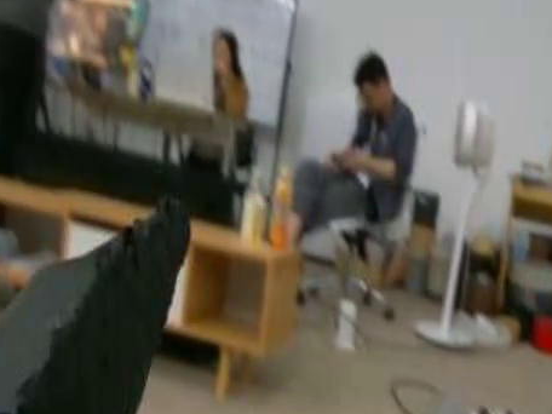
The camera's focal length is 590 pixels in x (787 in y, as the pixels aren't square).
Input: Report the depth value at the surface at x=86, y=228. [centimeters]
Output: 210
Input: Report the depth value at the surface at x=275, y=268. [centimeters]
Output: 190
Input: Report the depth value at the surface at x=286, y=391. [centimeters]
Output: 208
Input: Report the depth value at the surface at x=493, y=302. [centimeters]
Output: 334
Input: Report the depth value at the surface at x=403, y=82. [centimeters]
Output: 436
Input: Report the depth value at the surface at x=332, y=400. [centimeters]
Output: 206
